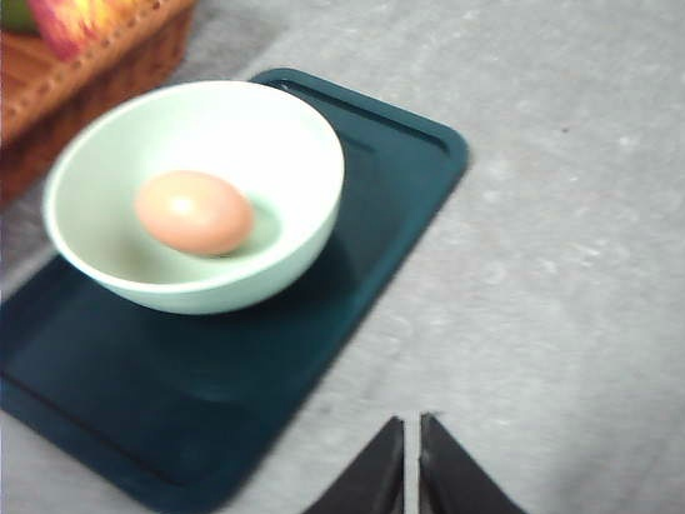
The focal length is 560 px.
i need the depth for the egg
Use a full sentence. Answer: The z-distance from the camera to the egg is 272 mm.
Estimate the egg's real width, not how big it looks in the image. Use a full sentence. Answer: To fit around the egg, the fingers should spread 40 mm.
